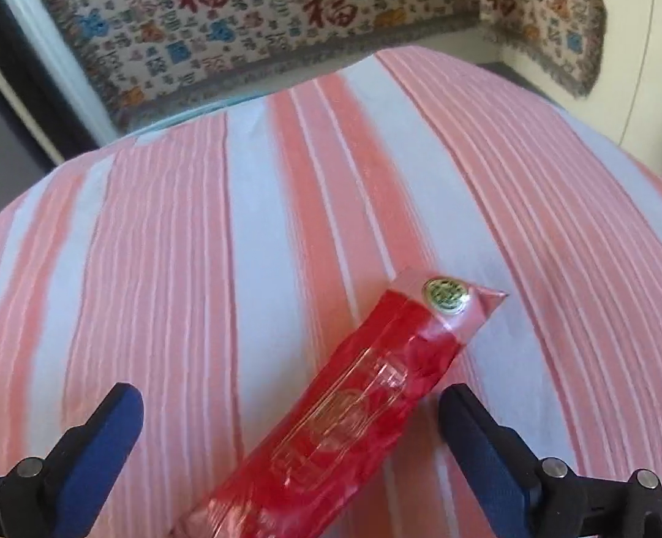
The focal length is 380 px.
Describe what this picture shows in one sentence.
A long, shiny red packet lies on a pink, orange and white striped cloth between the dark blue-padded fingers of a gripper, with a patterned, fringed fabric in the background.
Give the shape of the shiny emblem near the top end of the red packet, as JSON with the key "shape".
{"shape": "round"}
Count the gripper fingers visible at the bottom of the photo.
Two gripper fingers
Guess how far the red wrapper located at (x=340, y=429) is from the lens.
It's 82 mm away.
Which is at a greater distance from the camera, the spot at (x=48, y=276) or the spot at (x=289, y=261)?
The spot at (x=48, y=276) lies farther out.
